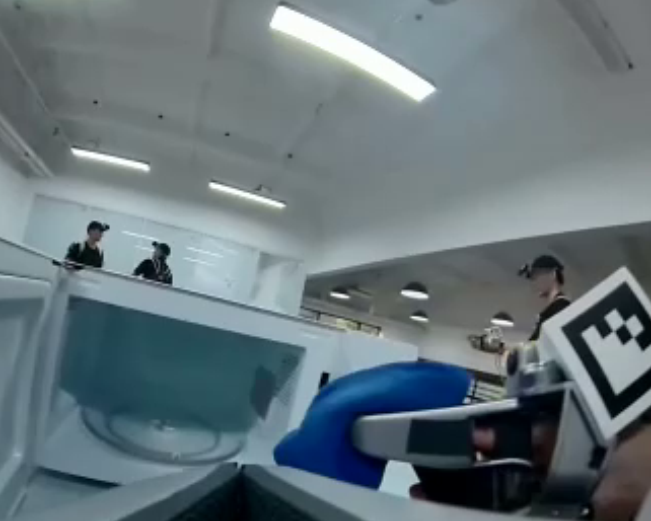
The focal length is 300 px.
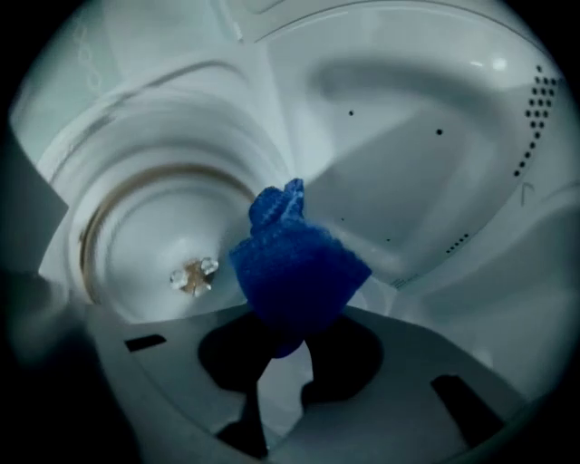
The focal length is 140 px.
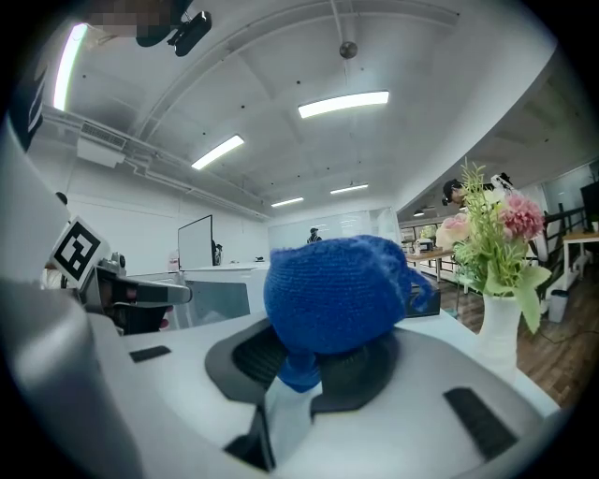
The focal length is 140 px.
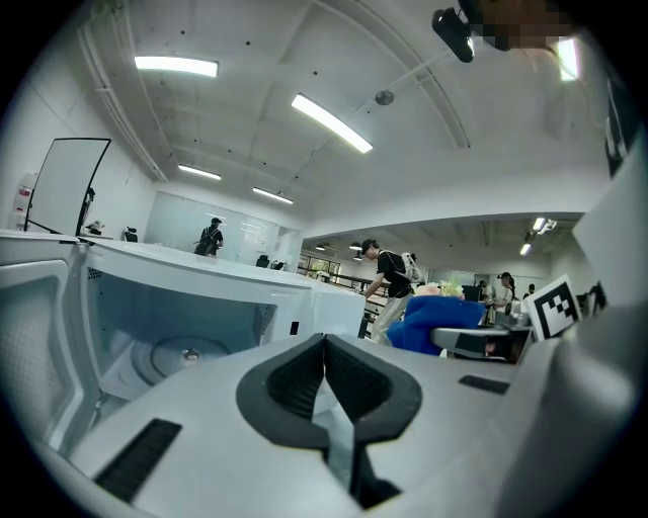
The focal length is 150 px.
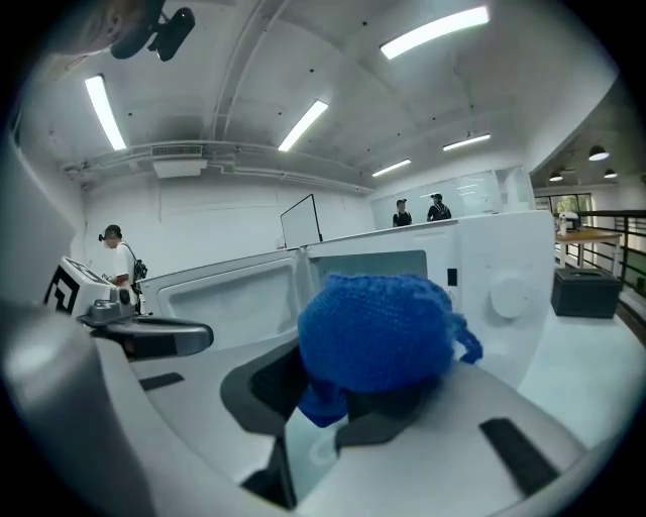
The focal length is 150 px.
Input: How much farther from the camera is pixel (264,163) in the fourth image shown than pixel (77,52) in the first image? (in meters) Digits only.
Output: 1.28
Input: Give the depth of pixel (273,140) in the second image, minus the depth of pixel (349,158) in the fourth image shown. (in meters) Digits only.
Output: -3.26
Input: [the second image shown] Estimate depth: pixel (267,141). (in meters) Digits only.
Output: 0.11
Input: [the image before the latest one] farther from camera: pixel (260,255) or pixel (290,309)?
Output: pixel (260,255)
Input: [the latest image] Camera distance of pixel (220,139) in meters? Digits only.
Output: 2.28
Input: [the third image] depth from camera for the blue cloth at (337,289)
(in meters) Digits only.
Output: 0.07
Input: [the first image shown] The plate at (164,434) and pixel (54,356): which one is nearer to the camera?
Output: pixel (54,356)
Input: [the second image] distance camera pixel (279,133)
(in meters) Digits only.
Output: 0.11
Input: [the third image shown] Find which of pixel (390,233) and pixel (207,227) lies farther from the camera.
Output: pixel (390,233)
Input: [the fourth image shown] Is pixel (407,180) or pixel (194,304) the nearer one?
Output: pixel (194,304)
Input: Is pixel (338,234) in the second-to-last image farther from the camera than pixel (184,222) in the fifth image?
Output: Yep.
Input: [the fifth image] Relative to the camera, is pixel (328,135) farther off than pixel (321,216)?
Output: Nope.
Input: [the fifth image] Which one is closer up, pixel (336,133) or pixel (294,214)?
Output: pixel (294,214)
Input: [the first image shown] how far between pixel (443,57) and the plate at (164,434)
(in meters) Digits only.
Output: 3.73
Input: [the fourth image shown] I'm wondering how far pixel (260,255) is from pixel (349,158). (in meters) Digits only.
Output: 4.13
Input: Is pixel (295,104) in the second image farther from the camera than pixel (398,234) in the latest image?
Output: Nope.
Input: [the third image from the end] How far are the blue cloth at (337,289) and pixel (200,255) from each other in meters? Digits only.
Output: 2.57
